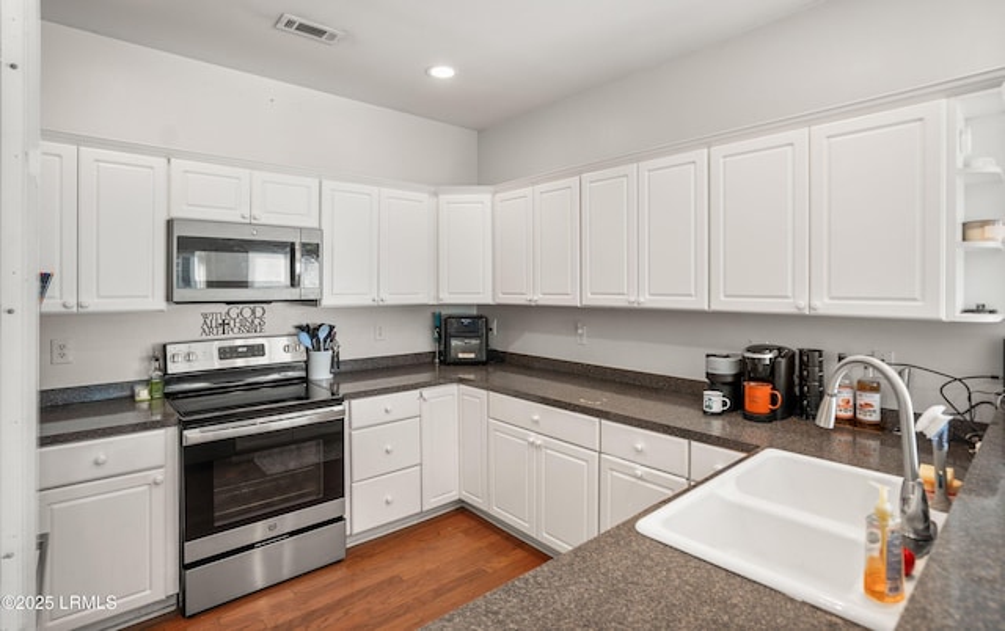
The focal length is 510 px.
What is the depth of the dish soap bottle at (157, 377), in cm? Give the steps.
Endpoints: (156, 355), (156, 399)
Actual size ~ 23.6 cm
Size in pixels = 399 - 355 = 44 px
Distance = focal length * actual size / size in pixels = 510 * 23.6 / 44 = 273.5 cm
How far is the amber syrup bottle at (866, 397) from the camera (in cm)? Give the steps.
Endpoints: (868, 366), (868, 427)
Actual size ~ 25.3 cm
Size in pixels = 427 - 366 = 61 px
Distance = focal length * actual size / size in pixels = 510 * 25.3 / 61 = 211.5 cm
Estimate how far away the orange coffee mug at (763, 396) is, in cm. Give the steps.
Endpoints: (743, 398), (782, 398)
Actual size ~ 17.1 cm
Size in pixels = 782 - 743 = 39 px
Distance = focal length * actual size / size in pixels = 510 * 17.1 / 39 = 223.6 cm
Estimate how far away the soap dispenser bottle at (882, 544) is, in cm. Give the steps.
Endpoints: (885, 486), (885, 604)
Actual size ~ 22.0 cm
Size in pixels = 604 - 486 = 118 px
Distance = focal length * actual size / size in pixels = 510 * 22.0 / 118 = 95.1 cm
